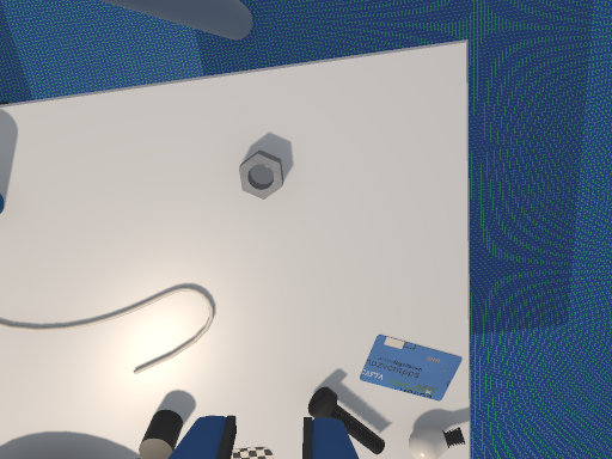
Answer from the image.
Question: Now find how far the cylinder located at (161, 435) is from the nut located at (255, 185).
Answer: approximately 0.255m

Question: Which is nearest the camera out of the spot at pixel (448, 59) and the bolt located at (355, 427)?
Answer: the spot at pixel (448, 59)

Question: Is it the case that the cylinder located at (161, 435) is closer to the camera than the spot at pixel (404, 147)?
Answer: no

Question: From this vantage point, how far off is the spot at pixel (548, 312)?
Answer: approximately 1.439m

Question: Quick one: depth of the nut located at (255, 185)?
Answer: approximately 0.360m

Question: In terms of depth, which comes first from the camera: the bulb located at (433, 441) or the spot at pixel (507, 417)?
Answer: the bulb located at (433, 441)

